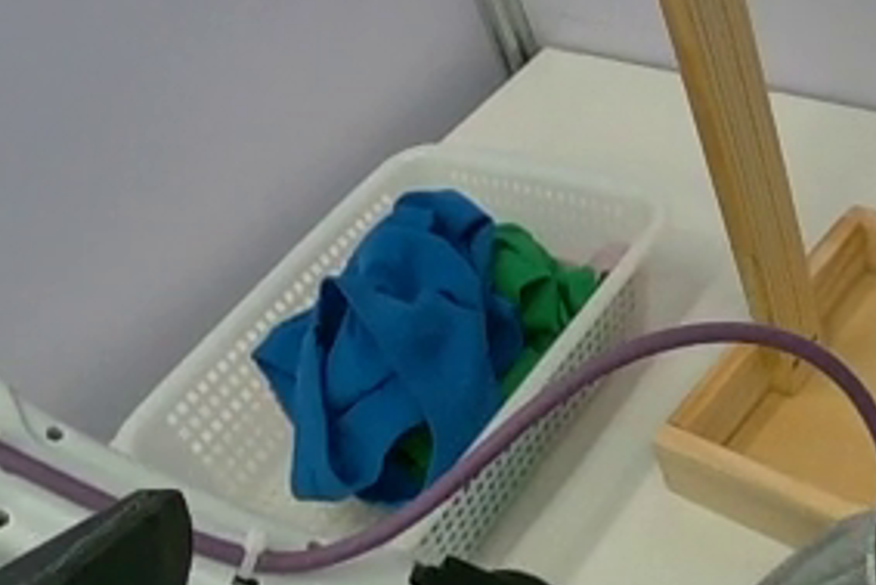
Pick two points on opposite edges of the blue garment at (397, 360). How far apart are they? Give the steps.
True size ≈ 17.9 cm
Edge pixels: (292, 469), (487, 269)
Size in pixels = √((487 − 292)² + (469 − 269)²) = 279 px
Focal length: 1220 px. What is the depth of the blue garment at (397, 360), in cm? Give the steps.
Depth = focal length × true size / size in pixels = 1220 × 17.9 / 279 = 78.3 cm
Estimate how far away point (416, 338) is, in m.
0.74
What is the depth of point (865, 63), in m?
0.97
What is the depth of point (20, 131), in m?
0.89
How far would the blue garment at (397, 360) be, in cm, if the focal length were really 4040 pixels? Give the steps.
Depth = focal length × true size / size in pixels = 4040 × 17.9 / 279 = 259.2 cm
